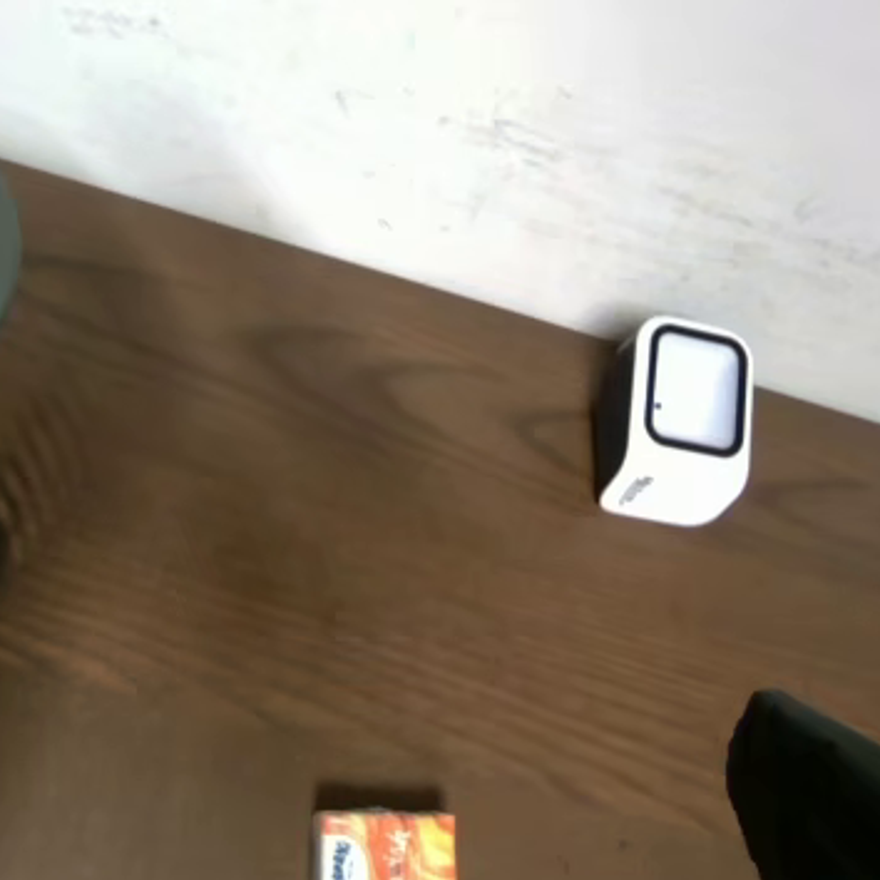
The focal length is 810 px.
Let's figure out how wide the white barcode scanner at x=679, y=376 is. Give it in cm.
10
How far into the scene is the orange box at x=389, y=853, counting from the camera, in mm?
405
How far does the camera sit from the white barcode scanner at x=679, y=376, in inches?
21
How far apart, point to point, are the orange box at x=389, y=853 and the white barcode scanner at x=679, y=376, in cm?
35
